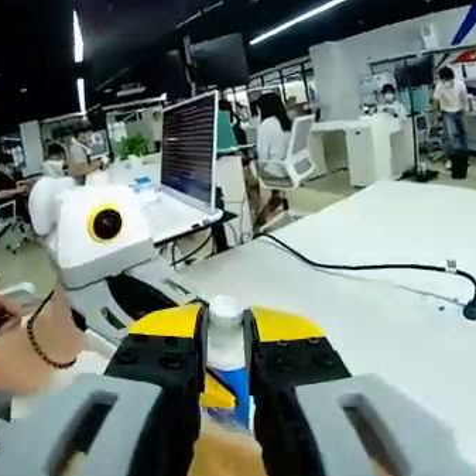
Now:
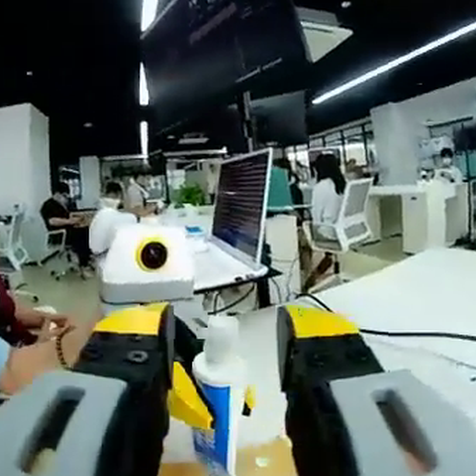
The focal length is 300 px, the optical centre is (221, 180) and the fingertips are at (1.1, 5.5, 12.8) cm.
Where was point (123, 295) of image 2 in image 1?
[83, 277]
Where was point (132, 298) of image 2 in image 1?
[93, 277]
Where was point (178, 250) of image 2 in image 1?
[132, 215]
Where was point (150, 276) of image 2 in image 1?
[105, 247]
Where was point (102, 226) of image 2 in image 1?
[42, 199]
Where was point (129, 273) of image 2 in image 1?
[84, 248]
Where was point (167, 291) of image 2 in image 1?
[126, 259]
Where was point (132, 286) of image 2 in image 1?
[89, 263]
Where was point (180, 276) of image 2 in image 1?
[136, 240]
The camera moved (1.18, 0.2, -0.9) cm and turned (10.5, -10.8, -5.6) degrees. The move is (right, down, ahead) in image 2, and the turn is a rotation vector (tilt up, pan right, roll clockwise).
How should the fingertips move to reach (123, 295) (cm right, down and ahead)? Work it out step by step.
Same point in image 1: (83, 277)
Lens distortion: too large to triangulate
Estimated depth ~ 21.3 cm
Right of the camera ~ -7.6 cm
Down from the camera ~ 9.0 cm
From the fingertips = (right, down, depth) - fingertips = (-7.6, 9.0, 21.3) - (1.1, 5.5, 12.8) = (-8.7, 3.5, 8.5) cm
If I closed now, would that point be between the fingertips? no
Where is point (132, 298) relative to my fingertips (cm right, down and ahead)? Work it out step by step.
Same point in image 1: (93, 277)
Lens distortion: too large to triangulate
Estimated depth ~ 21.6 cm
Right of the camera ~ -7.0 cm
Down from the camera ~ 9.3 cm
From the fingertips = (right, down, depth) - fingertips = (-7.0, 9.3, 21.6) - (1.1, 5.5, 12.8) = (-8.1, 3.8, 8.8) cm
If I closed now, would that point be between the fingertips? no
